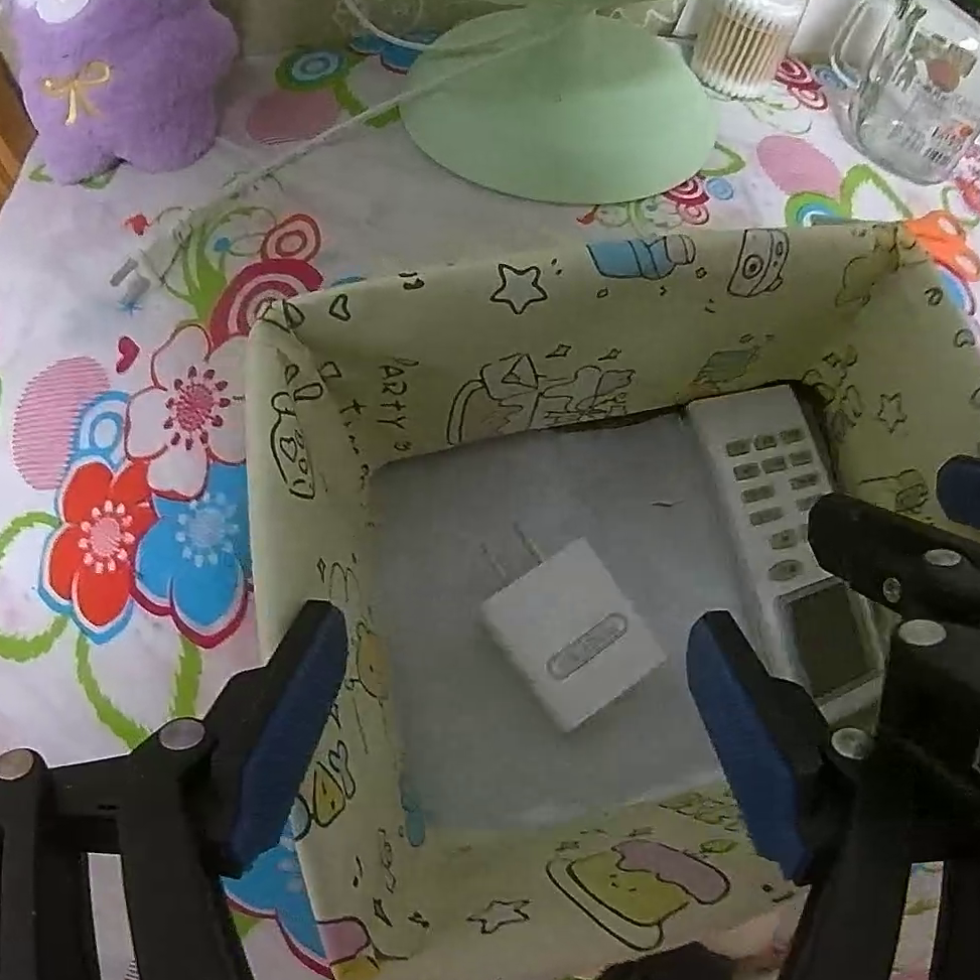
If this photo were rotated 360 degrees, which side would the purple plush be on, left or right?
Left.
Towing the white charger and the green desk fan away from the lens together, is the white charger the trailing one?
Yes.
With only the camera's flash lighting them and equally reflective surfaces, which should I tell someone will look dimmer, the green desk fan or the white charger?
The green desk fan.
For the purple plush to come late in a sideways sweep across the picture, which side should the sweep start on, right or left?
Right.
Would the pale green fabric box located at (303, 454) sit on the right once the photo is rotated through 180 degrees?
Yes.
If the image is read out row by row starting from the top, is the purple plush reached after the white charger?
No.
